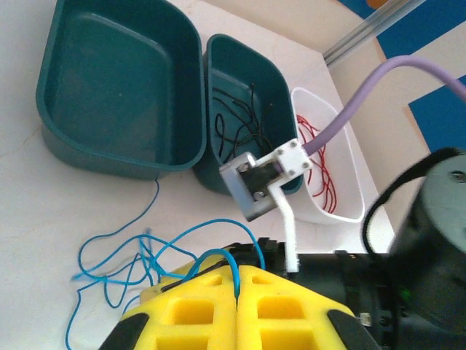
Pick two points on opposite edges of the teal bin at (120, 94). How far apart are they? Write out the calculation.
Real span ≈ 17.5 cm
Opposite edges: (37, 89), (204, 89)
Apparent span = 204 - 37 = 167 px
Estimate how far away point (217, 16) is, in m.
0.553
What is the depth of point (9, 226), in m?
0.240
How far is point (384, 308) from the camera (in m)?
0.149
